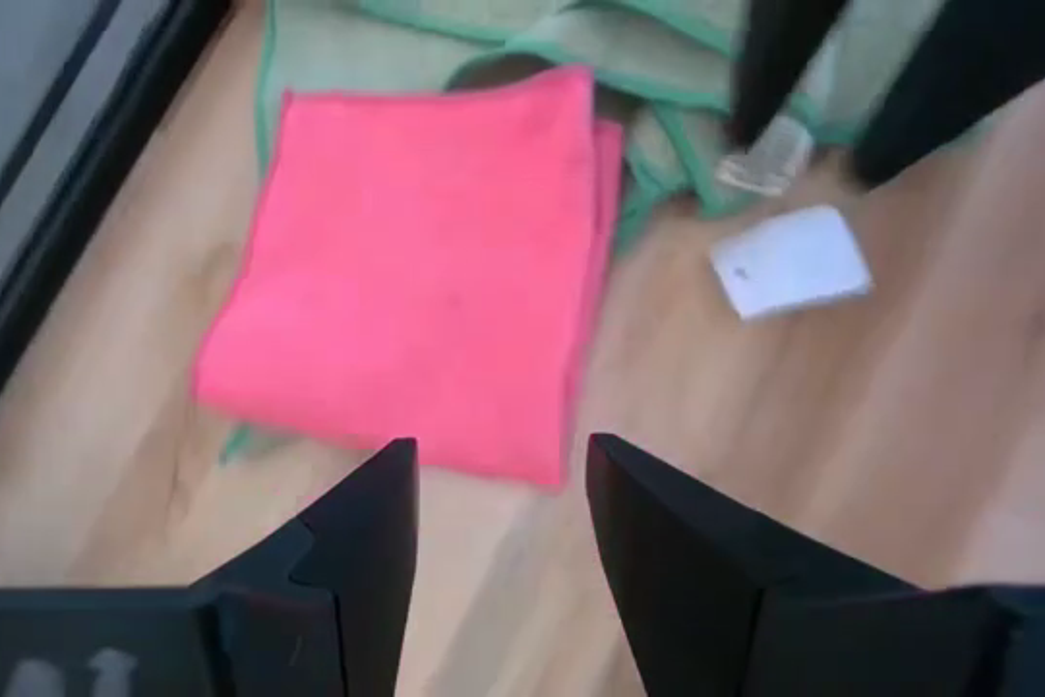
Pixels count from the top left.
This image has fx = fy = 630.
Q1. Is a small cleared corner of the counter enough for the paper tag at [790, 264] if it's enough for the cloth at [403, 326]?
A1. yes

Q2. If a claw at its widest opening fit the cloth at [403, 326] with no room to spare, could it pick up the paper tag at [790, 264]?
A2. yes

